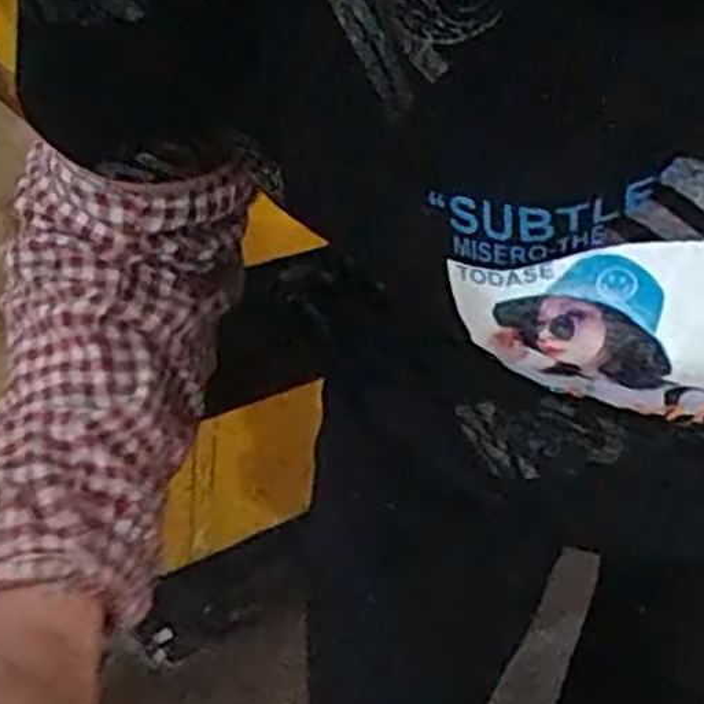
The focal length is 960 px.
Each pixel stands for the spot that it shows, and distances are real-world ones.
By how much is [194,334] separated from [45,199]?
8.5 centimetres

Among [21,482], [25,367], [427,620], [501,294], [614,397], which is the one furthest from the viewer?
[427,620]

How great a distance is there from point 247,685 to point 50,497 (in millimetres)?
970

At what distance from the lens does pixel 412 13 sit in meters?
0.22

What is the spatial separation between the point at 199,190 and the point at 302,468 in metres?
0.78

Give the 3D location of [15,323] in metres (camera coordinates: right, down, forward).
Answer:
(-0.140, -0.012, 0.390)

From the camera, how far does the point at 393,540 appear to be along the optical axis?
1.14 meters

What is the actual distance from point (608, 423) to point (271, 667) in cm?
94.4

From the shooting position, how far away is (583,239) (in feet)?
0.80

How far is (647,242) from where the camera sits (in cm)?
24.5

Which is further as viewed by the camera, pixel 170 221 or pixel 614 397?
pixel 170 221

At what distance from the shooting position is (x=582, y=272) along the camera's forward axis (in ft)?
0.83

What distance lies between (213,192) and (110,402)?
97 mm

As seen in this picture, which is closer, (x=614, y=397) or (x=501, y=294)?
(x=501, y=294)

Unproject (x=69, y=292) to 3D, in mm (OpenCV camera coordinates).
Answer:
(-114, -24, 381)

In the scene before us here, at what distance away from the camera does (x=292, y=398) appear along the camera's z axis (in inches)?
44.30

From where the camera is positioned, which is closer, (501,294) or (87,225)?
(501,294)

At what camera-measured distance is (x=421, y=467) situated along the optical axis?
116.9cm

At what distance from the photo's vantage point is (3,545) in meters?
0.32

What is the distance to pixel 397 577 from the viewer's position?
44.52 inches

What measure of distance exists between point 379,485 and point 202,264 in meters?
0.78

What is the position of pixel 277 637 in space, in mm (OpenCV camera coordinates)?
(-98, 375, 1274)

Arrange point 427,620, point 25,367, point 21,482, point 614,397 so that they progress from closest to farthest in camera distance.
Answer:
point 614,397 < point 21,482 < point 25,367 < point 427,620
